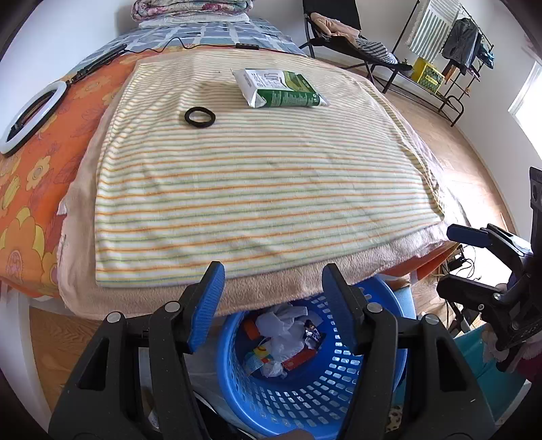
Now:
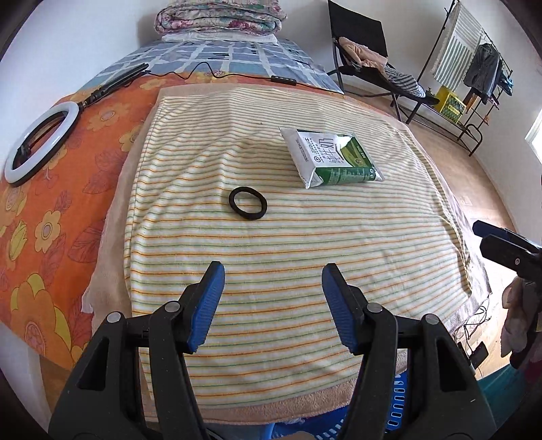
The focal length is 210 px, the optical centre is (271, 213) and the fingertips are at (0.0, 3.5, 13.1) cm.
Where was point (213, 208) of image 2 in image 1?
[172, 122]
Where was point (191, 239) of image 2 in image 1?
[152, 142]
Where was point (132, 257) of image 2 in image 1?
[105, 159]
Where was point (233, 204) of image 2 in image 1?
[188, 118]
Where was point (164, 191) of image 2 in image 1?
[135, 118]
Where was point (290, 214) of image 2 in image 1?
[235, 124]
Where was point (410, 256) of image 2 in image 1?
[359, 162]
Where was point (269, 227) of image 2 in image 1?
[215, 132]
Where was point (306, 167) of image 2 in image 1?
[249, 91]
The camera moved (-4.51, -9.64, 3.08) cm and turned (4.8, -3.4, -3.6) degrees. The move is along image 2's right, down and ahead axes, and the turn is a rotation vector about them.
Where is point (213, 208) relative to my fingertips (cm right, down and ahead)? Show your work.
In image 1: (172, 122)
Lens distortion: too large to triangulate
Estimated depth ≈ 20.9 cm
Right of the camera = (x − centre x) × depth / focal length = (213 − 271) × 20.9 / 210 = -5.8 cm
Down from the camera = (y − centre y) × depth / focal length = (208 − 213) × 20.9 / 210 = -0.5 cm
Offset = (right, down, depth) − fingertips = (-5.8, -0.5, 20.9) − (0.0, 3.5, 13.1) = (-5.8, -4.0, 7.8) cm
Is that point where the fingertips would close? no
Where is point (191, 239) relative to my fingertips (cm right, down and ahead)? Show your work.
In image 1: (152, 142)
Lens distortion: too large to triangulate
Estimated depth ≈ 18.6 cm
Right of the camera ≈ -7.5 cm
Down from the camera ≈ 2.5 cm
Offset = (right, down, depth) − fingertips = (-7.5, 2.5, 18.6) − (0.0, 3.5, 13.1) = (-7.5, -1.0, 5.5) cm
Is that point where the fingertips would close? no
